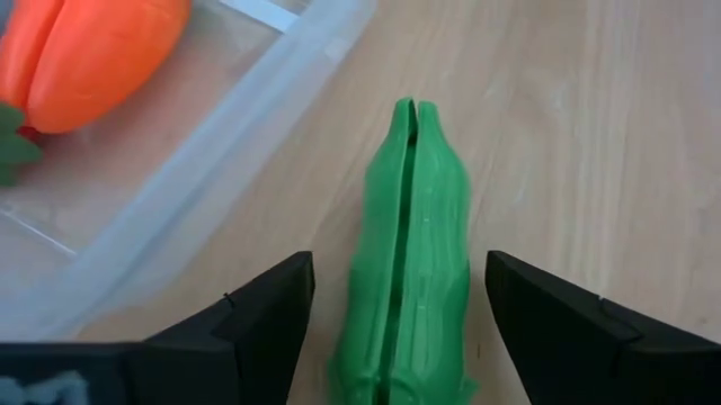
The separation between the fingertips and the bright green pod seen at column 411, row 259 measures 0.03 meters.
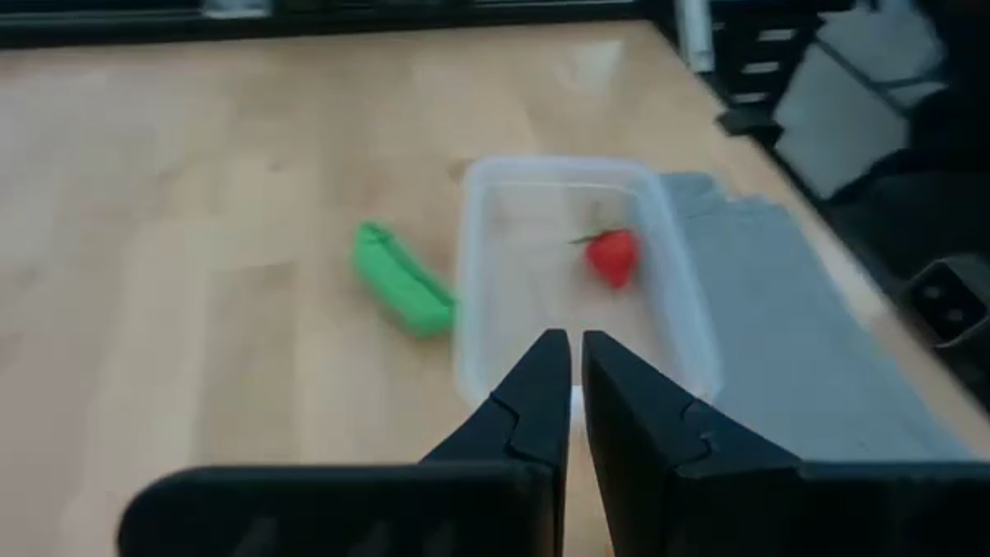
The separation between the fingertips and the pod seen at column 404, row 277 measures 0.20 meters.
